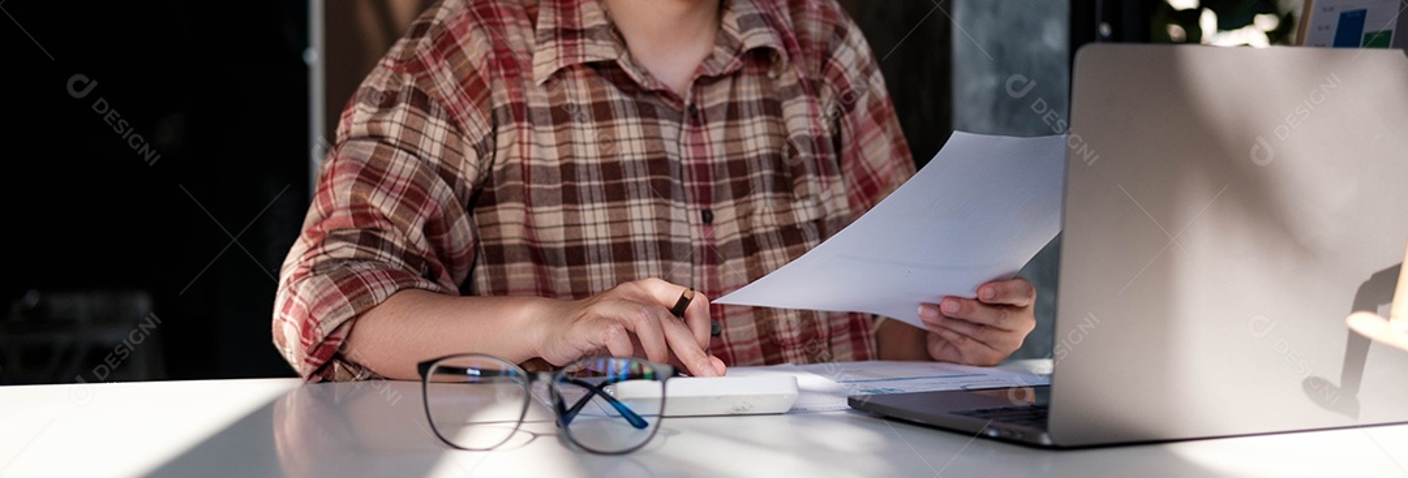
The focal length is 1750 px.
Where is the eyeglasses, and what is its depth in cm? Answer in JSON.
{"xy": [575, 393], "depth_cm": 109.3}
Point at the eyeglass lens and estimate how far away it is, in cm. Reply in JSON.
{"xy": [610, 403], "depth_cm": 104.8}
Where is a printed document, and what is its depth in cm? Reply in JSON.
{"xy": [932, 233], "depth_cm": 109.8}
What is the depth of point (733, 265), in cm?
164.3
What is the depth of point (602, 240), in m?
1.608
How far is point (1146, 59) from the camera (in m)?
0.888
